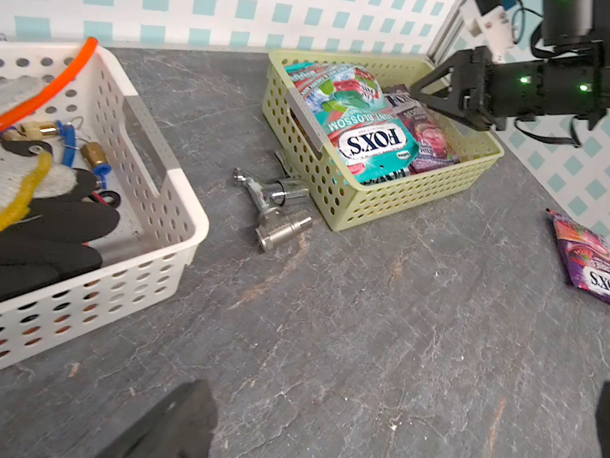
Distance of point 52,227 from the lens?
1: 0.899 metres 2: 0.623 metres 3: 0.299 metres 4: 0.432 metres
3
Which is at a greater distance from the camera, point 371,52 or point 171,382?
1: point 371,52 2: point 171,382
1
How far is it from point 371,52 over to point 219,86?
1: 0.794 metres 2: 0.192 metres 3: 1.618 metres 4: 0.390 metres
4
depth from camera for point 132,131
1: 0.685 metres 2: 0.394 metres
2
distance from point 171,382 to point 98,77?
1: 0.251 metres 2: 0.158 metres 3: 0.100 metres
1
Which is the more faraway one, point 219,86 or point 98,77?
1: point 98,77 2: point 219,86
2
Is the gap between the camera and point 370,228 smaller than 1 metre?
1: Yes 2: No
1
